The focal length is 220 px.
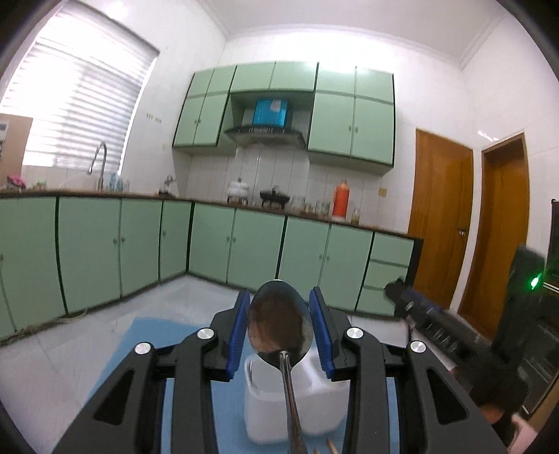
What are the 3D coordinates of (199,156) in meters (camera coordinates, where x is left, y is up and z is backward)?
(1.034, 1.040, -2.487)

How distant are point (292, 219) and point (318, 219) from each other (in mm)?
215

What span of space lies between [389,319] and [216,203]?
6.238 feet

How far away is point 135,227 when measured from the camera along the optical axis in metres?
1.28

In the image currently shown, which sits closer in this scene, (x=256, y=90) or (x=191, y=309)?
(x=191, y=309)

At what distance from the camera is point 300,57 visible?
203.5cm

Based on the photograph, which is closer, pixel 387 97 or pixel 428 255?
pixel 387 97

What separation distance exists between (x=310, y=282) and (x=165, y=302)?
1.19 metres

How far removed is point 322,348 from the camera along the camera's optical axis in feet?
0.25

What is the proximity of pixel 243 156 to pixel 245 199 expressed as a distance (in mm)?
617

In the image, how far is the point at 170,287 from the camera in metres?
1.69

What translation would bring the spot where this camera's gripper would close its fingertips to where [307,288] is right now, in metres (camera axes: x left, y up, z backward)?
(-0.236, -0.402, -1.649)

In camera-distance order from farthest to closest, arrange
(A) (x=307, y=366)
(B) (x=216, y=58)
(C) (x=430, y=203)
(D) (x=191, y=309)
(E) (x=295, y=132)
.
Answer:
1. (B) (x=216, y=58)
2. (C) (x=430, y=203)
3. (E) (x=295, y=132)
4. (D) (x=191, y=309)
5. (A) (x=307, y=366)

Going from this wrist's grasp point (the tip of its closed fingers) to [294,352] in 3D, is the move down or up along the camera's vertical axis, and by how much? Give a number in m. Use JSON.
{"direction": "down", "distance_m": 0.024}

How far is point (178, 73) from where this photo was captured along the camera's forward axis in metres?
1.73

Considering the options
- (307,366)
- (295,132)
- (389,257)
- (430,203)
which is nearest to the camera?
(307,366)

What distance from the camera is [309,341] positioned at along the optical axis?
101mm

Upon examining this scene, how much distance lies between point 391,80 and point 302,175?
144.3 cm

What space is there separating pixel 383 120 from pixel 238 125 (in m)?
1.60

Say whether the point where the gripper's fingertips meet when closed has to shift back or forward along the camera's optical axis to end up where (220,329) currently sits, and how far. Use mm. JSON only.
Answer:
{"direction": "back", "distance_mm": 49}

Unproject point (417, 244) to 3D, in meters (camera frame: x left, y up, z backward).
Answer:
(-1.149, -0.055, -1.518)

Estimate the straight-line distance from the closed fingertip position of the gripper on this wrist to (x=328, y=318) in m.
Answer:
0.05

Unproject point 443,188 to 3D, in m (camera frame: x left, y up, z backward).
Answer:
(-1.859, 0.560, -1.859)

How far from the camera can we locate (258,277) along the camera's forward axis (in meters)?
1.88

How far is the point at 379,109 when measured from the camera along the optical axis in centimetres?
155.3

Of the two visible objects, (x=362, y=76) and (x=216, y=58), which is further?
(x=216, y=58)

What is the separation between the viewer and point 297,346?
9.9 centimetres
